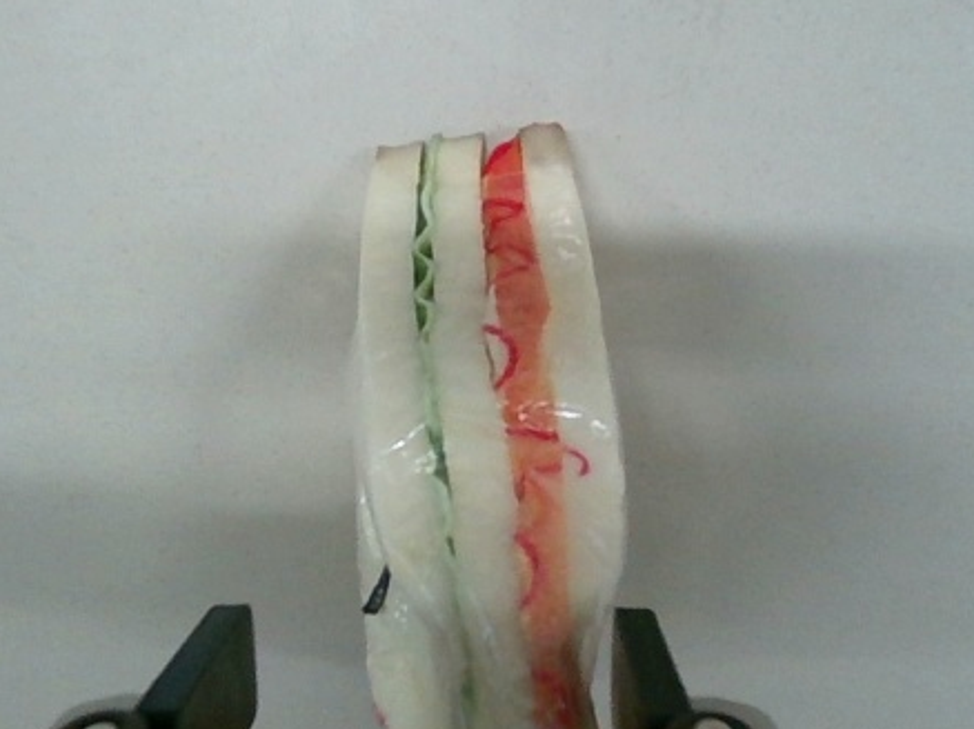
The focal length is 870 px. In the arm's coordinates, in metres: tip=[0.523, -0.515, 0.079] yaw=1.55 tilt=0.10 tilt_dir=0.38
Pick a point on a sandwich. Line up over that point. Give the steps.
Sandwich: at (483, 485)
Spot straight below the gripper: (438, 638)
Offset right in the picture ≈ 0.008 m
Offset up in the picture ≈ 0.035 m
Picture right, in the arm's axes = (cos(yaw), sin(yaw)) = (cos(1.55), sin(1.55)) = (0.021, 1.000)
Picture up, in the arm's axes = (-sin(yaw), cos(yaw)) = (-1.000, 0.021)
Move = offset right · picture right + offset up · picture up = 0.008 · (0.021, 1.000) + 0.035 · (-1.000, 0.021) = (-0.035, 0.009) m
Goal = tip + move = (0.523, -0.515) + (-0.035, 0.009) = (0.488, -0.506) m
Distance to move = √((-0.035)² + 0.009²) = 0.036 m
Lined up already (within 0.02 m)? 0.036 ≥ 0.02, so no
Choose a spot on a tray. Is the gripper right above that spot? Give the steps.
Tray: at (52, 261)
Spot straight below the gripper: (438, 638)
Offset right in the picture ≈ -0.096 m
Offset up in the picture ≈ 0.063 m
Picture right, in the arm's axes = (cos(yaw), sin(yaw)) = (cos(1.55), sin(1.55)) = (0.021, 1.000)
Picture up, in the arm's axes = (-sin(yaw), cos(yaw)) = (-1.000, 0.021)
Move = offset right · picture right + offset up · picture up = -0.096 · (0.021, 1.000) + 0.063 · (-1.000, 0.021) = (-0.065, -0.095) m
Goal = tip + move = (0.523, -0.515) + (-0.065, -0.095) = (0.458, -0.610) m
Distance to move = √((-0.065)² + (-0.095)²) = 0.115 m
Lined up (within 0.02 m)? 0.115 ≥ 0.02, so no
